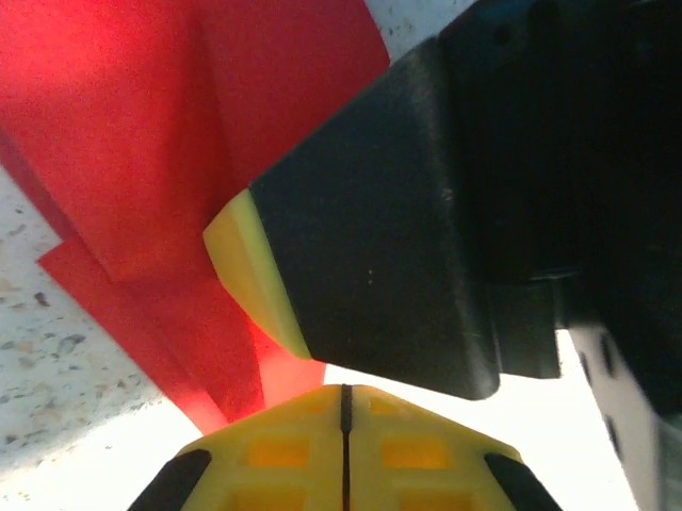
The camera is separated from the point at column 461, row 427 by 0.070 m.
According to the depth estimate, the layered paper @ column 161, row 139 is 0.097 m from the camera.
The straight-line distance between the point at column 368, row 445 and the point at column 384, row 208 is 0.037 m.
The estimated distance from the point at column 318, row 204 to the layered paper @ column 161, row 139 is 0.053 m.
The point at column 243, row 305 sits 0.094 m from the camera.
